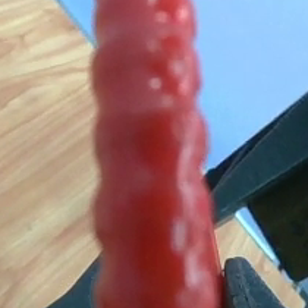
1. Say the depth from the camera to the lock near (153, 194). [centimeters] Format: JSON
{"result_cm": 9.6}
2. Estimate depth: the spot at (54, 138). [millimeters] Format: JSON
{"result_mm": 591}
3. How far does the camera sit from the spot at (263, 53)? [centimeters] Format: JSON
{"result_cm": 75.6}
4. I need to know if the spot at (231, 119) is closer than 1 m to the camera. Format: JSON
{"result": true}
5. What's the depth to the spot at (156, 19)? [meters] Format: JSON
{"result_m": 0.104}
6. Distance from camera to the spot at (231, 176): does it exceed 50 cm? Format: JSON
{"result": false}
